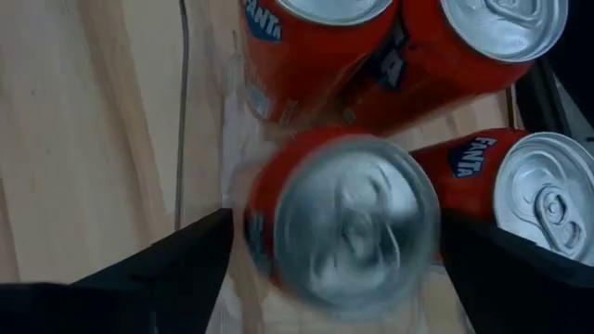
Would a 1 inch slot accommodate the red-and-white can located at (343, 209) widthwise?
no
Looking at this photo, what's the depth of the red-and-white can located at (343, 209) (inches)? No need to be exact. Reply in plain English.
The range from the camera to the red-and-white can located at (343, 209) is 3 inches.
